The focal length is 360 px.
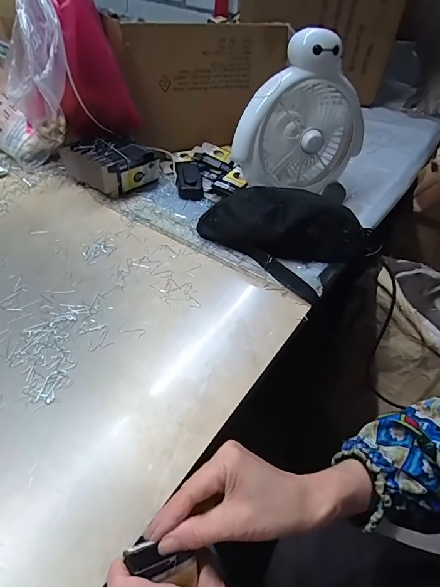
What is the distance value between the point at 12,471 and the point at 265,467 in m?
0.244

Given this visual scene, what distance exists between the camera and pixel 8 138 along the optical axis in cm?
74.0

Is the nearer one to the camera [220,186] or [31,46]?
[31,46]

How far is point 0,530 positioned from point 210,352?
0.264 m

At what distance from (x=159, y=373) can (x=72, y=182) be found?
19.21 inches

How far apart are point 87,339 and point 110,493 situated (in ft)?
0.619

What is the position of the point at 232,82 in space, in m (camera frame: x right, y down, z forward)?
(0.027, -0.451, 0.771)

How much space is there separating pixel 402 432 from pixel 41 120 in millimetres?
742

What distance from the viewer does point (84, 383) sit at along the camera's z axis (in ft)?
1.361

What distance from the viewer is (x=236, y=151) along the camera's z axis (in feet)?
2.086

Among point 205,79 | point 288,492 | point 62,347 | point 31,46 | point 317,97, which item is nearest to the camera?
point 288,492

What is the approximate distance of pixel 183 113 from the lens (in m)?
0.777

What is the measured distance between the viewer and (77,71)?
606 mm

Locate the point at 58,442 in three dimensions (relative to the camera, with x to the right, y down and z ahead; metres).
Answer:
(-0.164, 0.151, 0.366)

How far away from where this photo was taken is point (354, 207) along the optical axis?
69.4 cm

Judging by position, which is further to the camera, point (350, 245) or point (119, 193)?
point (119, 193)

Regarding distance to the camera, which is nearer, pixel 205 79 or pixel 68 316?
pixel 68 316

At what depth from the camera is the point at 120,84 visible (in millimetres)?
661

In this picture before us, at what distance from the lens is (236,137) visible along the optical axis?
2.115 feet

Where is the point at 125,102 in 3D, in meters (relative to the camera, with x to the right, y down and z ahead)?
(-0.179, -0.359, 0.679)

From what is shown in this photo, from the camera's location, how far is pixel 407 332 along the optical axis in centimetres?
67.8

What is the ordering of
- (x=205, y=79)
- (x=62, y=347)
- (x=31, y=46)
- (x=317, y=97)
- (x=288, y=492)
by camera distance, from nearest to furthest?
(x=288, y=492) → (x=62, y=347) → (x=31, y=46) → (x=317, y=97) → (x=205, y=79)

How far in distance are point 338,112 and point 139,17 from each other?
178.9cm
